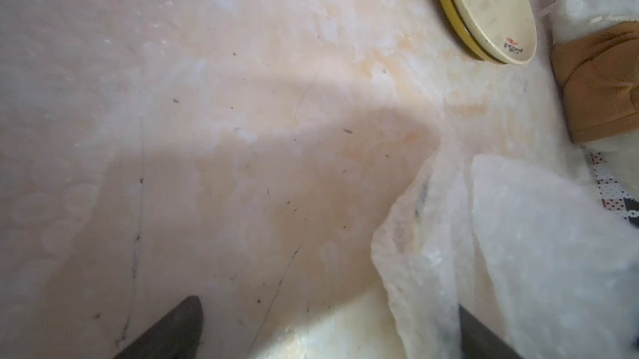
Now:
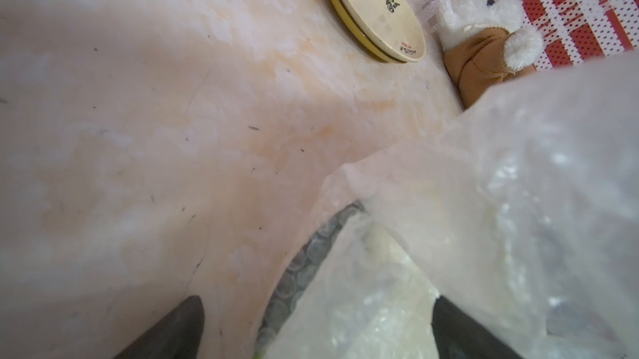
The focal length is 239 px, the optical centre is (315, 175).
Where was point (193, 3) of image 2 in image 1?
[308, 1]
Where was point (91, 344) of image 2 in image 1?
[225, 299]
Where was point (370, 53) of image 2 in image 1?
[469, 50]
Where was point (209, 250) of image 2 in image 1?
[305, 240]
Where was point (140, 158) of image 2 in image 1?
[261, 155]
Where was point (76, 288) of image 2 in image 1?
[216, 256]
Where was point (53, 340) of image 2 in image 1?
[203, 291]
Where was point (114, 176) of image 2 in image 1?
[243, 169]
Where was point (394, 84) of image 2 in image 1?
[488, 86]
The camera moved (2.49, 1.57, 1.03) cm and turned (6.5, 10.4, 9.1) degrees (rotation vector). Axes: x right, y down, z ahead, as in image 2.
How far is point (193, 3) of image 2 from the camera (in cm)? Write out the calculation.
In image 1: (308, 1)
Lens distortion: small, but non-square pixels can throw off triangulation
Depth ≈ 13.3 cm
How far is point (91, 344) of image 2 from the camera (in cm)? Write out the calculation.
In image 1: (225, 299)
Lens distortion: small, but non-square pixels can throw off triangulation
Depth ≈ 7.4 cm
